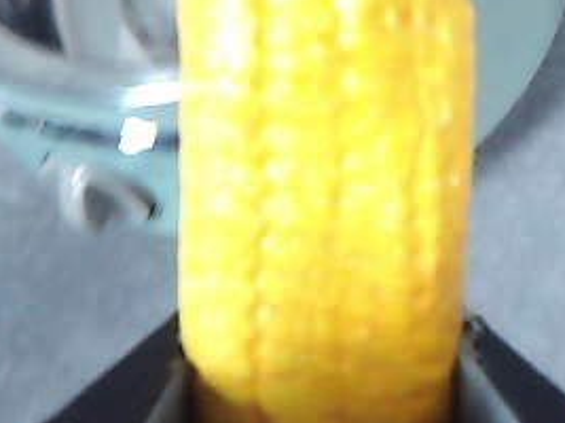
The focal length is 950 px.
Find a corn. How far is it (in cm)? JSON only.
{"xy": [324, 13], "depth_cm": 10.0}
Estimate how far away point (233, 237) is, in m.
0.10
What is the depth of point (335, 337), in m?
0.11
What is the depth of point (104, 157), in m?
0.30
